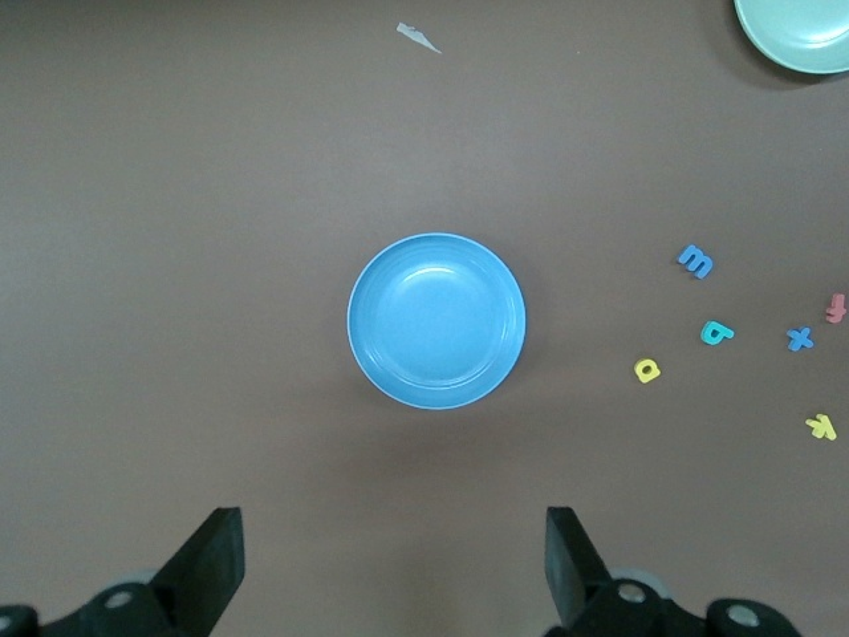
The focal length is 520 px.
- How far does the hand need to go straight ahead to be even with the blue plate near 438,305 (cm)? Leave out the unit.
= 42.8
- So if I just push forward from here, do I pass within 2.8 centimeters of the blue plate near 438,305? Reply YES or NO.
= NO
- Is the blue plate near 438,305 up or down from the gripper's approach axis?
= up
